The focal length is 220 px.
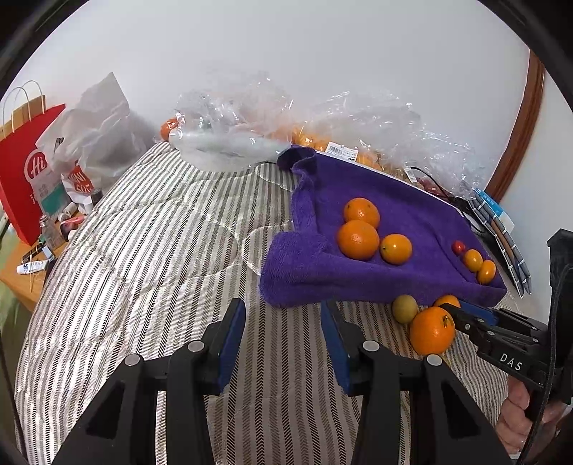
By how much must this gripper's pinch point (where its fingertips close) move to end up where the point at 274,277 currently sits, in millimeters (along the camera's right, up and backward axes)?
(-6, 15, -16)

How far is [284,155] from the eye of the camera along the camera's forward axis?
10.39 inches

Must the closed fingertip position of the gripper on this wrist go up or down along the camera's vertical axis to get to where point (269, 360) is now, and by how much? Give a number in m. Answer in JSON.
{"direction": "down", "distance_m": 0.036}

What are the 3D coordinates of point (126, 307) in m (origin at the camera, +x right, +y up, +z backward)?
(-0.110, -0.042, -0.122)

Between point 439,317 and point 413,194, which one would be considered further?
point 413,194

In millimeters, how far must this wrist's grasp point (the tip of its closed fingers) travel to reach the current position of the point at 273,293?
21

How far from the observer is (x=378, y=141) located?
15.48 inches

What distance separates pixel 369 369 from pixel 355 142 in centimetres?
41.5

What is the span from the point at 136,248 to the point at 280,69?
16.08 inches

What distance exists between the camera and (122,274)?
138 millimetres

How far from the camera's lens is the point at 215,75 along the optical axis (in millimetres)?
325

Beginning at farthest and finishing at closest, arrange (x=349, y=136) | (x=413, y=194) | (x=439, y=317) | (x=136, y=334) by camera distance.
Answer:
(x=349, y=136), (x=413, y=194), (x=439, y=317), (x=136, y=334)

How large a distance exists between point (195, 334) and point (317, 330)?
3.29 inches

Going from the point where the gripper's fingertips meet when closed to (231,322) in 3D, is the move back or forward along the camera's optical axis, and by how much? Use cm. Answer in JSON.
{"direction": "back", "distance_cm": 3.7}

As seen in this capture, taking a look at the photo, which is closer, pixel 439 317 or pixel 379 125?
pixel 439 317

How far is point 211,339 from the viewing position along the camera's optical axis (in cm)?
8.1

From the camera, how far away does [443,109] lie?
1.181 ft

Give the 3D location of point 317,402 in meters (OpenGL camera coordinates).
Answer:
(0.021, -0.096, -0.111)

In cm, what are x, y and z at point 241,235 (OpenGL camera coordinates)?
(-3.8, 1.1, -19.8)

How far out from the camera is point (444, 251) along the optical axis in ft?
0.85

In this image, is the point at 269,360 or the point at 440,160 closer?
the point at 269,360

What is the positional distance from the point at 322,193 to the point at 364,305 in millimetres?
157

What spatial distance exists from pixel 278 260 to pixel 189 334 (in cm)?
7.6

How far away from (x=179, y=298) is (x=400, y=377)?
14.0cm

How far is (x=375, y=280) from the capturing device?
6.17 inches

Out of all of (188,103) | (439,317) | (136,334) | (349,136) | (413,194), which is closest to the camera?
(136,334)

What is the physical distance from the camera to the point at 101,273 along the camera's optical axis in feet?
0.43
